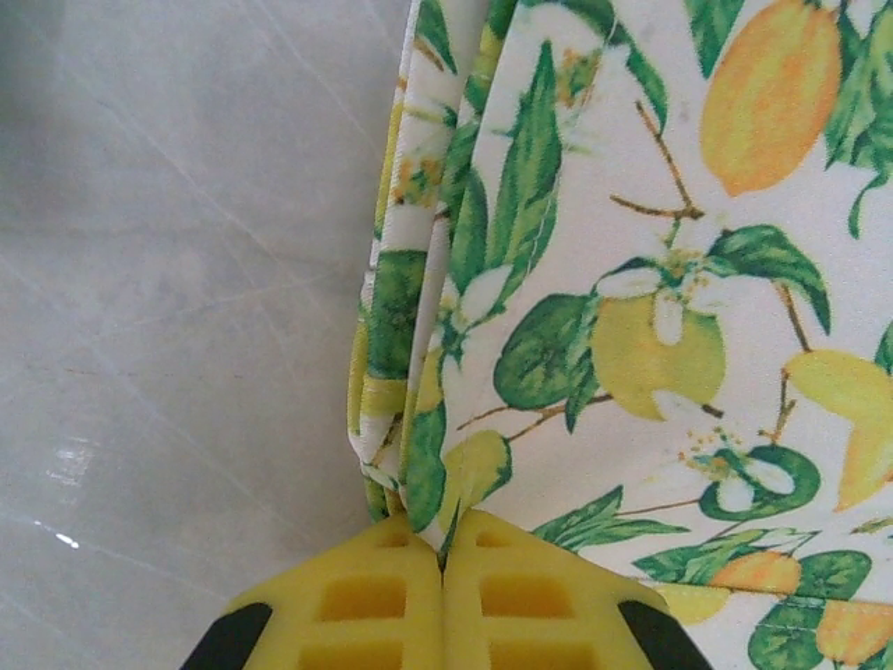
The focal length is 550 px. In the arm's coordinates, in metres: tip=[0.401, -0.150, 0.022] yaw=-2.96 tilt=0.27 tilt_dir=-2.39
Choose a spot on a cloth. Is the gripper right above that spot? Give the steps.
Cloth: pixel (624, 348)
Going straight down, the gripper lands at: (443, 543)
Gap right in the picture ≈ 0.028 m
Gap up in the picture ≈ 0.035 m
Picture right, in the arm's axes = (cos(yaw), sin(yaw)) = (cos(-2.96), sin(-2.96)) = (-0.984, -0.181)
Picture up, in the arm's axes = (-sin(yaw), cos(yaw)) = (0.181, -0.984)
Move = gap right · picture right + gap up · picture up = 0.028 · (-0.984, -0.181) + 0.035 · (0.181, -0.984) = (-0.021, -0.040) m
New position = tip + move = (0.401, -0.150) + (-0.021, -0.040) = (0.380, -0.190) m
Distance to move = √((-0.021)² + (-0.040)²) = 0.045 m
Lined up (within 0.02 m)? 0.045 ≥ 0.02, so no
